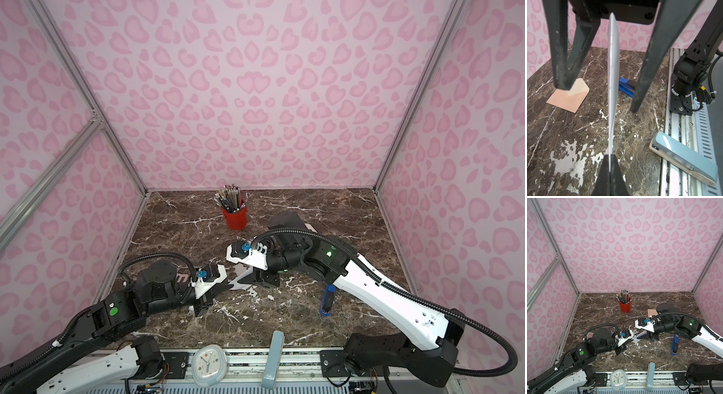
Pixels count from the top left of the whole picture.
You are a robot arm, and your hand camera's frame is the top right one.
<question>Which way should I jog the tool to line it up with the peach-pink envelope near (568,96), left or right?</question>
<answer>Left</answer>
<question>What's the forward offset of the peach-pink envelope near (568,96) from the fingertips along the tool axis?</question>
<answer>15.1 in</answer>
